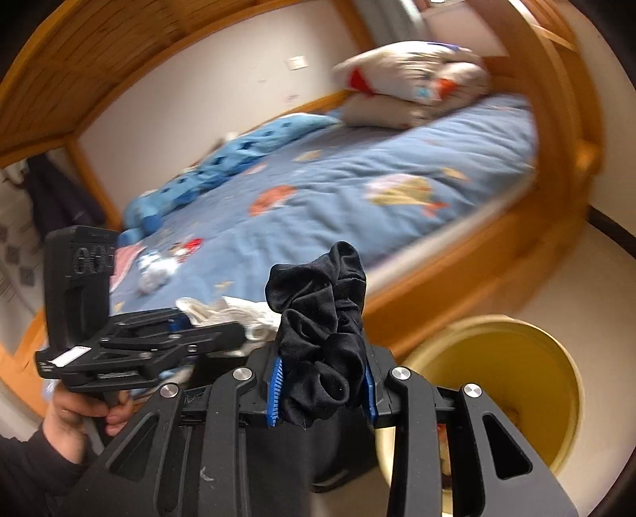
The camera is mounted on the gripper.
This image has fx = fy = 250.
Input: Report the depth value at the blue bedspread at pixel [358, 175]. I need it in cm. Roughly is fine. Just the number.
Output: 48
Input: I'd like to know the distance between the surface at [183, 188] and the surface at [170, 193]. I need it in cm. Roughly is fine. Just the number.
Output: 9
Input: Tell me the distance from the viewpoint to the yellow bin at pixel [517, 358]. I need it in cm. Roughly is fine. Just the number.
Output: 26
Input: Point to the bunched black cloth, then give the depth in cm.
Output: [322, 330], 9 cm
